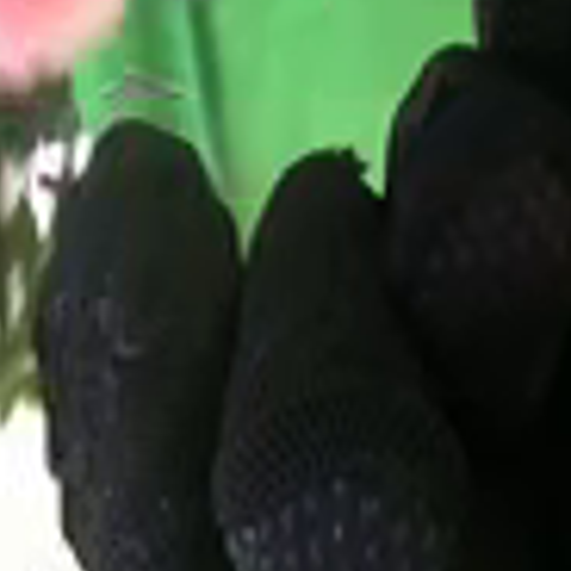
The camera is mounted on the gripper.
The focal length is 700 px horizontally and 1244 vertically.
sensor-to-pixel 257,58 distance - 1.39 meters.
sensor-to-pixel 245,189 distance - 1.44 meters.
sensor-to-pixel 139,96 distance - 1.44 meters.
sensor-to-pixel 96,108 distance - 1.46 meters.
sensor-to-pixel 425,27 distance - 1.28 meters.
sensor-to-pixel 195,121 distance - 1.43 meters.
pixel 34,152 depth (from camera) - 3.05 meters.
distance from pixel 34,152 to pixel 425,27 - 2.17 meters.
